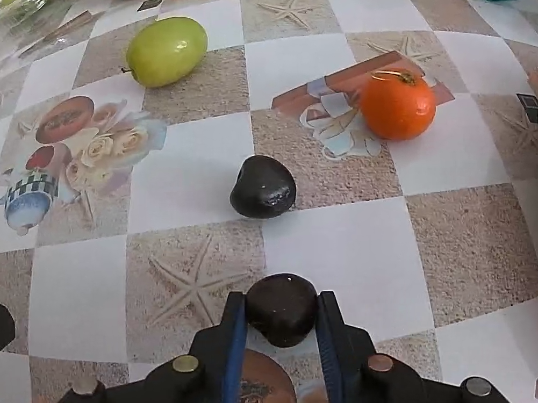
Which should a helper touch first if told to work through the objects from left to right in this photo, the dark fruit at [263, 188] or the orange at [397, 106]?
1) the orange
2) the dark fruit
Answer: 2) the dark fruit
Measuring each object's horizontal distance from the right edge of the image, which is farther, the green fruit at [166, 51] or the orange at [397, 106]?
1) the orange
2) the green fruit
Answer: 2) the green fruit
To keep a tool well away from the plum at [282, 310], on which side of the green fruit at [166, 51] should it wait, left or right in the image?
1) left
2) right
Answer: 1) left
